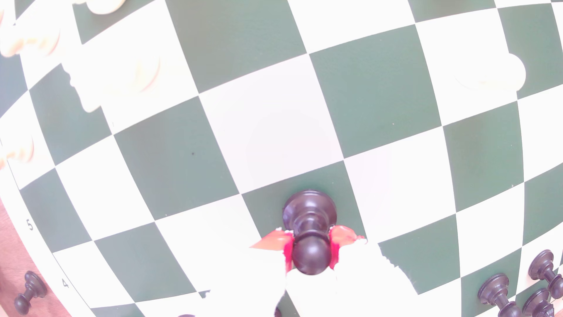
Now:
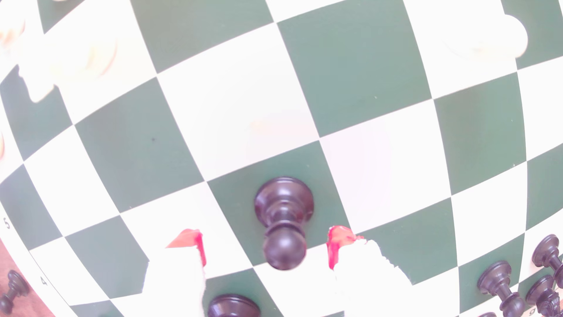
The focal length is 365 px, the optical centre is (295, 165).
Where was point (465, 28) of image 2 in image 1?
[473, 63]
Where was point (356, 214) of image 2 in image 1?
[371, 227]
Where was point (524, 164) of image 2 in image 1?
[522, 185]
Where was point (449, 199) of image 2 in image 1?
[453, 215]
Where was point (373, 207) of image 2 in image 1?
[387, 221]
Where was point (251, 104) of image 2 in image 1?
[285, 126]
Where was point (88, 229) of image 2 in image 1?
[120, 234]
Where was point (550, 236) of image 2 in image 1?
[545, 251]
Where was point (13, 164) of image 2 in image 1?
[43, 168]
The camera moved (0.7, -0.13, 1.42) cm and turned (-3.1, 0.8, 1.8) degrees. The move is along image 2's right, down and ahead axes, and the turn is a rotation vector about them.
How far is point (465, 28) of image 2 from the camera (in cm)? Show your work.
Same point in image 1: (473, 63)
Lens distortion: too large to triangulate
Depth ~ 9.3 cm
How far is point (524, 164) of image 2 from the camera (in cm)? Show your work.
Same point in image 1: (522, 185)
Lens distortion: too large to triangulate
Depth ~ 11.4 cm
